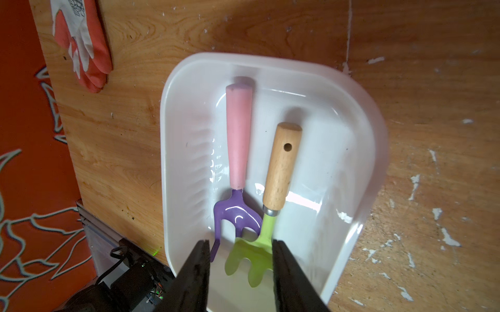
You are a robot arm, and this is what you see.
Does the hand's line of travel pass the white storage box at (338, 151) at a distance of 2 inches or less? no
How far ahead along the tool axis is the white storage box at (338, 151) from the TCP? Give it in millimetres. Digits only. 78
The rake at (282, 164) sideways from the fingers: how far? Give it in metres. 0.033 to the right
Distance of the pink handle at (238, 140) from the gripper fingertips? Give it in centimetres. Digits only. 10.2
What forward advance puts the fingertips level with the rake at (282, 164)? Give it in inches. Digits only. 3.0
